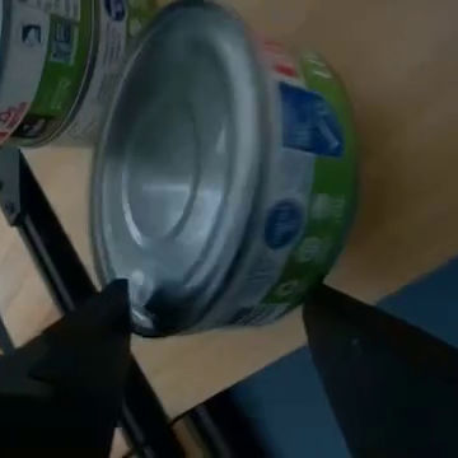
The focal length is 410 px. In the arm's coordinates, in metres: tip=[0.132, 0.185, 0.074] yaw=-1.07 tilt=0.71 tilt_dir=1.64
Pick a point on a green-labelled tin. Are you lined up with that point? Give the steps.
Green-labelled tin: pixel (223, 166)
Going straight down, the gripper lands at: (224, 304)
Gap right in the picture ≈ 0.012 m
Gap up in the picture ≈ 0.034 m
Picture right, in the arm's axes = (cos(yaw), sin(yaw)) = (cos(-1.07), sin(-1.07)) = (0.480, -0.877)
Picture up, in the arm's axes = (-sin(yaw), cos(yaw)) = (0.877, 0.480)
Move = gap right * picture right + gap up * picture up = 0.012 * (0.480, -0.877) + 0.034 * (0.877, 0.480) = (0.036, 0.006) m
Target = tip + move = (0.132, 0.185) + (0.036, 0.006) = (0.168, 0.191) m
Length of the move = sqrt(0.036^2 + 0.006^2) = 0.036 m
Lined up (within 0.02 m)? 0.036 >= 0.02, so no
